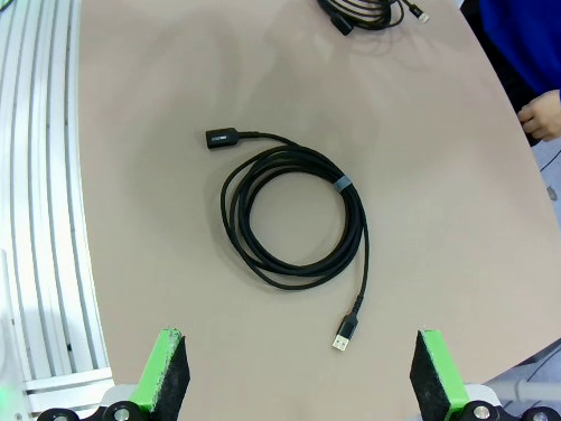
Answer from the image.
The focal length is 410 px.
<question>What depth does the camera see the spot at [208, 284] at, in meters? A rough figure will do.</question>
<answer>0.37 meters</answer>
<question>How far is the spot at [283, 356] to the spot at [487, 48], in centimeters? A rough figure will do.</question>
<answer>76 centimeters</answer>
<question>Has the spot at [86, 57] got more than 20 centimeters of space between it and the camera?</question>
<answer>yes</answer>
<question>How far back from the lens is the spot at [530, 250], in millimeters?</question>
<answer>471 millimeters</answer>
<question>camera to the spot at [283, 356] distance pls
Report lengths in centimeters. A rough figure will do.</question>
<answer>36 centimeters</answer>
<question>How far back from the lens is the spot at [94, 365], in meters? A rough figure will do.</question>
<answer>0.45 meters</answer>
